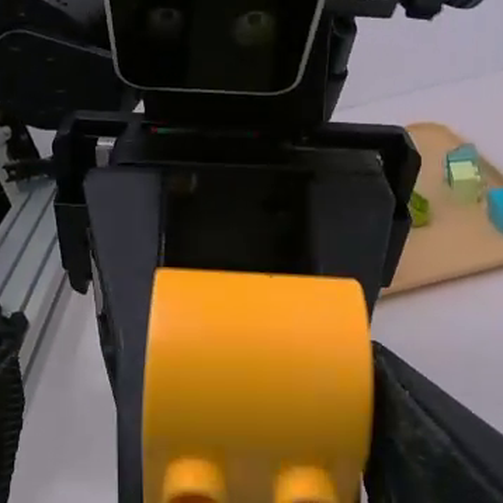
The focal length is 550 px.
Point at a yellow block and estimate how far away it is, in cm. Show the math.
Position in the image: (259, 391)
Edge pixels: (145, 385), (371, 385)
Size in the image = 371 - 145 = 226 px
Actual size ≈ 3.2 cm
Distance from the camera = focal length * actual size / size in the image = 550 * 3.2 / 226 = 7.8 cm
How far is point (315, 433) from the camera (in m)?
0.076
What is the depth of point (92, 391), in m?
0.475
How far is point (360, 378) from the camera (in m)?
0.077
